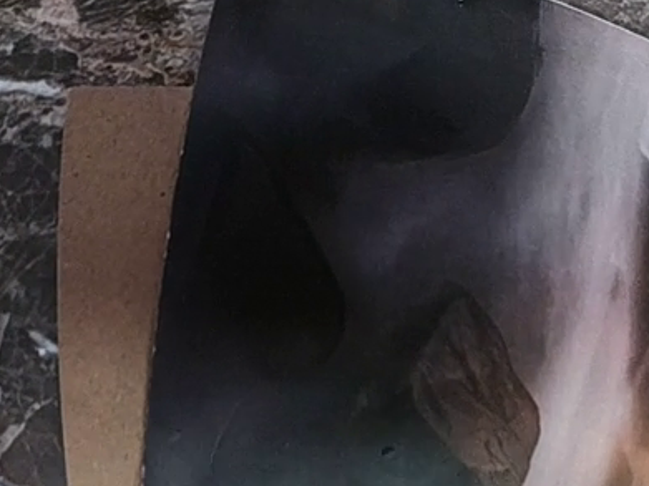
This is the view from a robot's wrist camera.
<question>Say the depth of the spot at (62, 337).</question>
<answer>approximately 12.6 centimetres</answer>
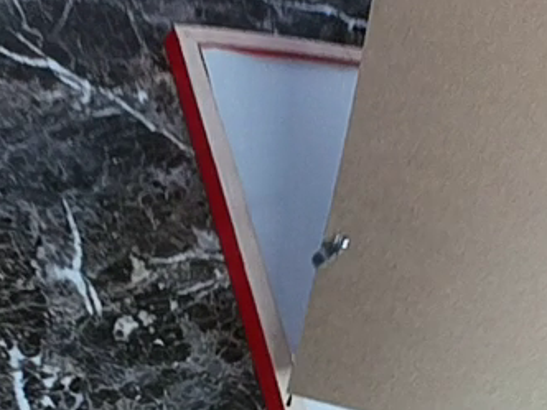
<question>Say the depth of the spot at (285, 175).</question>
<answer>approximately 42.3 centimetres</answer>
